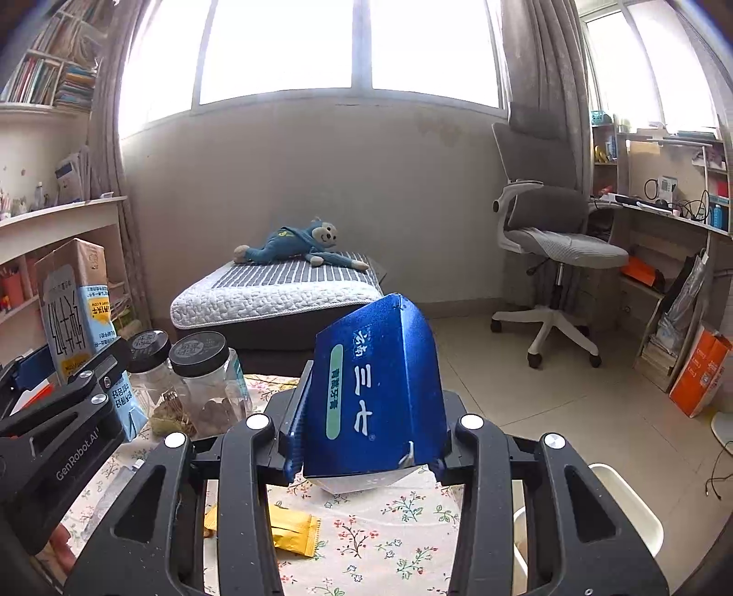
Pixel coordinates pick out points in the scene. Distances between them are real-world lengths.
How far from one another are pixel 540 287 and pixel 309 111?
139.4 cm

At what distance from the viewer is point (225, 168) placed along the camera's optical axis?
102.6 cm

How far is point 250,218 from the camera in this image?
3.686ft

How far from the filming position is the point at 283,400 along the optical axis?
94 millimetres

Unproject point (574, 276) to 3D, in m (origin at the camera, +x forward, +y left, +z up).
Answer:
(1.215, -1.113, 0.124)

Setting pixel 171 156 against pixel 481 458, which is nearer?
pixel 481 458

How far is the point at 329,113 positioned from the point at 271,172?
354 mm

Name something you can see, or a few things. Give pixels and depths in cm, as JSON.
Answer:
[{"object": "dark blue box", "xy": [376, 394], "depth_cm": 8.1}]

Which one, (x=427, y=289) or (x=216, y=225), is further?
(x=427, y=289)

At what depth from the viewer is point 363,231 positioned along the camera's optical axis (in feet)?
3.999

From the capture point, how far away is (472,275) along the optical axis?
1368 millimetres

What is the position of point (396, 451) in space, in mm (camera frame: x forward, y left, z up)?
(68, -8, -41)

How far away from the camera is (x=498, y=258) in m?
1.350

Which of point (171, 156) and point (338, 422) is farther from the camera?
point (171, 156)

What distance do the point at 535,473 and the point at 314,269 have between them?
791 millimetres

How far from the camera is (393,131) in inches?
42.44

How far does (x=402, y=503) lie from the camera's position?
28.6cm

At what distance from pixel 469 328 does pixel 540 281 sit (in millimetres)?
469
